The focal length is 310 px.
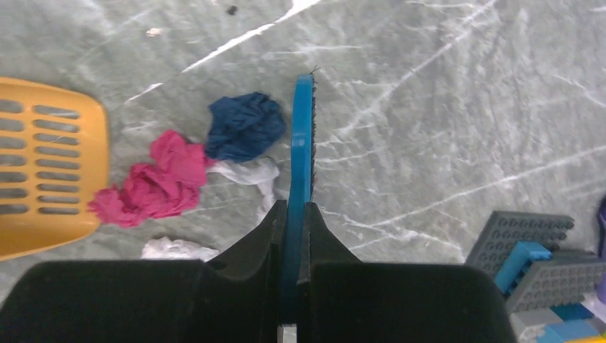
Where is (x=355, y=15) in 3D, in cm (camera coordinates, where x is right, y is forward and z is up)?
(3.1, 20.5, 10.3)

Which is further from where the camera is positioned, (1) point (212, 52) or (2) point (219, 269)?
(1) point (212, 52)

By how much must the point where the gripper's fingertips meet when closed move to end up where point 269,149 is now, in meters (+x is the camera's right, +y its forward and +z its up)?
(-0.024, 0.081, 0.034)

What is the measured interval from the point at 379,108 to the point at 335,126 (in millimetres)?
38

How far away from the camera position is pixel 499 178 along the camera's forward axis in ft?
1.029

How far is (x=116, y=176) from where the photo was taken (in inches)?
8.19

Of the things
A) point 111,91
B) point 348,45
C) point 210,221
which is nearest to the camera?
point 111,91

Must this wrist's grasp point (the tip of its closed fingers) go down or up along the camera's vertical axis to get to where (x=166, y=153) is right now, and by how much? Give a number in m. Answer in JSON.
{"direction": "up", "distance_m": 0.029}

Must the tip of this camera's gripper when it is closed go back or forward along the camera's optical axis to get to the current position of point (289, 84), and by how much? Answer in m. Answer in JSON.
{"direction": "forward", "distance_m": 0.064}

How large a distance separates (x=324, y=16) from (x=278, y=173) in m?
0.114

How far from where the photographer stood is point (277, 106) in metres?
0.211

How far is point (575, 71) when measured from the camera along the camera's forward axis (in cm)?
27.9

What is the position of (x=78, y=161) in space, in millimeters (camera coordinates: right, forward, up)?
(-147, 197, 6)

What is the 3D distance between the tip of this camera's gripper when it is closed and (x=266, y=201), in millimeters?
102

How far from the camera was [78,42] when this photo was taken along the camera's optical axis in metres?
0.170

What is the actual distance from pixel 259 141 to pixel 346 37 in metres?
0.092

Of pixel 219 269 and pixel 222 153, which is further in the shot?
pixel 222 153

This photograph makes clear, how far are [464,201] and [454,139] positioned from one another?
0.252 feet

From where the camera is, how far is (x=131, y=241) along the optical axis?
0.232 meters

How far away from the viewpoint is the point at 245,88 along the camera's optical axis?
206 mm

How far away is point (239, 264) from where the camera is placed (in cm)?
7.5

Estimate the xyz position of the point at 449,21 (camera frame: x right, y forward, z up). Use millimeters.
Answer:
(103, 224, 109)

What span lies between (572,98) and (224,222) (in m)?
0.341

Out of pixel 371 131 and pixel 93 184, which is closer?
pixel 93 184

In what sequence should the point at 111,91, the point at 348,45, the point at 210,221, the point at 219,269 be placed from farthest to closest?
the point at 210,221 → the point at 348,45 → the point at 111,91 → the point at 219,269

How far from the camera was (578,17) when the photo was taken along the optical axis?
25.4 centimetres

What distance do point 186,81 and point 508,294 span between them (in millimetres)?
401
